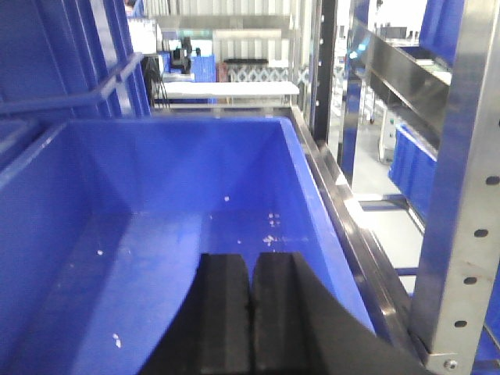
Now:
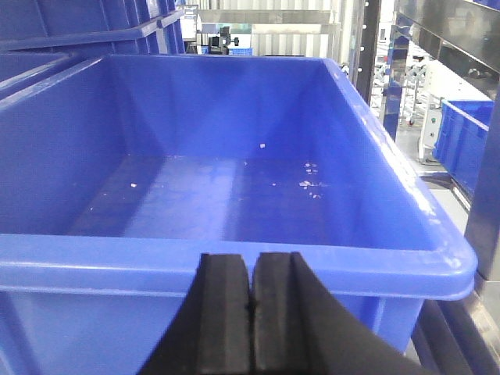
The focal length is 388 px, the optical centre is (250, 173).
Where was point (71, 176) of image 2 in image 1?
[37, 260]
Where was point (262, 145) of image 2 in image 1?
[227, 198]
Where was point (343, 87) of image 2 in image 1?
[299, 166]
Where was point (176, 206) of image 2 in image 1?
[144, 276]
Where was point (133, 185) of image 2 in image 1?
[99, 253]
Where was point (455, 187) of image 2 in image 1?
[410, 209]
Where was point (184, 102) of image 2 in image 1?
[148, 163]
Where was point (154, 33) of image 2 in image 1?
[114, 90]
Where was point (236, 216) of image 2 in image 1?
hidden
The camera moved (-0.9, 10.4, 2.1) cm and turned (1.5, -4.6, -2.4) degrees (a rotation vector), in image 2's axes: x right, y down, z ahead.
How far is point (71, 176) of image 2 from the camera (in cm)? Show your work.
In image 1: (37, 260)
Lens distortion: small
Corrected for the turn = (37, 260) rotated by (-1.5, 4.6, 2.4) degrees = (71, 259)
Shift in y = 259 − 176 = 83 px
Pixels from centre = 259 − 173 = 86 px
Depth = (focal length × move down − pixels from centre × move ahead) ÷ shift = (388 × 10.4 − 86 × 2.1) ÷ 83 = (4035.2 − 180.6) ÷ 83 = 3854.6 ÷ 83 = 46.4 cm
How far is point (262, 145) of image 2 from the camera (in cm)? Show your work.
In image 1: (227, 198)
Lens distortion: small
Corrected for the turn = (227, 198) rotated by (-1.5, 4.6, 2.4) degrees = (257, 208)
Shift in y = 208 − 145 = 63 px
Pixels from centre = 208 − 173 = 35 px
Depth = (focal length × move down − pixels from centre × move ahead) ÷ shift = (388 × 10.4 − 35 × 2.1) ÷ 63 = (4035.2 − 73.5) ÷ 63 = 3961.7 ÷ 63 = 62.9 cm
